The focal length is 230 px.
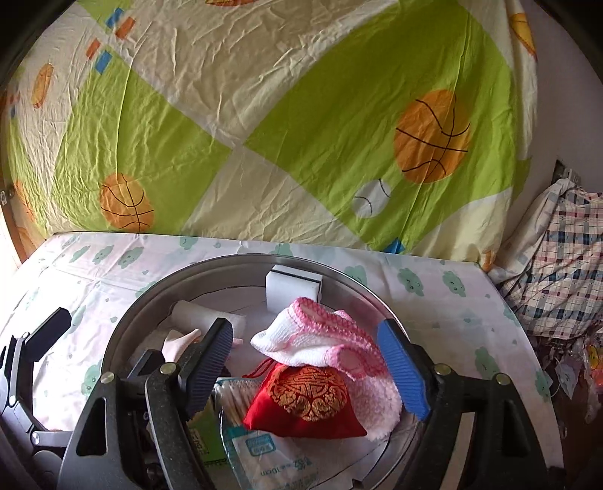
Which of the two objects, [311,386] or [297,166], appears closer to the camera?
[311,386]

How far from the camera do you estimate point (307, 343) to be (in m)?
0.15

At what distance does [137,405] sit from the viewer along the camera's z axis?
5.7cm

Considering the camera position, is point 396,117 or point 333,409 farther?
point 396,117

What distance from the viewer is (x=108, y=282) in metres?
0.29

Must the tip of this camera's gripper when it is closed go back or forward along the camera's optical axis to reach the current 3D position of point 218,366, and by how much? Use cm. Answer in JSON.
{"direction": "back", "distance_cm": 4.1}

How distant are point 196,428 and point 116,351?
11.0 centimetres

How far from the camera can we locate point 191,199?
35.8cm

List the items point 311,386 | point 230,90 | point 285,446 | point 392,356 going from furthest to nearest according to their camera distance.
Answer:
1. point 230,90
2. point 311,386
3. point 285,446
4. point 392,356

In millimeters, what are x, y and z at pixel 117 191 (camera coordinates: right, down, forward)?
(-356, -130, 319)

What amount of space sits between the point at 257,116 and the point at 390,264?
31.1 cm

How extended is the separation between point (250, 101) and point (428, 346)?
1.288ft

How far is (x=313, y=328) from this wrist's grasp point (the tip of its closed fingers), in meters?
0.01

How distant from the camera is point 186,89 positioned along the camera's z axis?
0.23m

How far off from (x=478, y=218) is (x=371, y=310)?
290 mm

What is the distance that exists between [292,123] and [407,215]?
0.24 m

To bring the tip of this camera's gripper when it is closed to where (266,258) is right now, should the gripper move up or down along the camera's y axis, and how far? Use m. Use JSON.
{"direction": "up", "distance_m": 0.038}

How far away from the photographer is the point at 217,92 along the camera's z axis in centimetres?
23.9

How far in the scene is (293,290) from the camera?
245mm

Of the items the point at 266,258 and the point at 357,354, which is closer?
the point at 357,354

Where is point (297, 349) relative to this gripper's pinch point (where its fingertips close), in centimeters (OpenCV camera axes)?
(-0.6, 2.9, 3.0)

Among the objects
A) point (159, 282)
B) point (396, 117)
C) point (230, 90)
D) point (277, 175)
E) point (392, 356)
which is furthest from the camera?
point (277, 175)

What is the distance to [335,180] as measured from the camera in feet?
1.13

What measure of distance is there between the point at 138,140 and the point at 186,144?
95 millimetres

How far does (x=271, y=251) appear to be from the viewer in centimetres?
38.5

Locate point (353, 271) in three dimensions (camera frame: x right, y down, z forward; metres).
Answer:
(0.076, 0.019, 0.354)

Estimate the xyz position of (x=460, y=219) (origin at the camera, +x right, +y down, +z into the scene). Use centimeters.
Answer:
(28.7, -7.4, 35.1)
